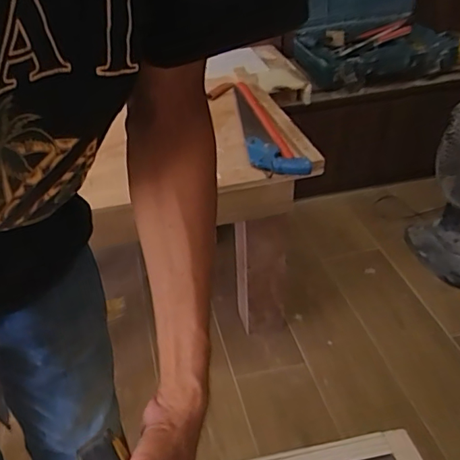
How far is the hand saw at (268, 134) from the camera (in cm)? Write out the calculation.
Opposite edges: (234, 86), (309, 176)
Actual span: about 27.2 cm
Apparent span = sqrt((309 - 234)^2 + (176 - 86)^2) = 117 px
Focal length: about 500 px
Distance from the camera = focal length * actual span / apparent span = 500 * 27.2 / 117 = 116.2 cm
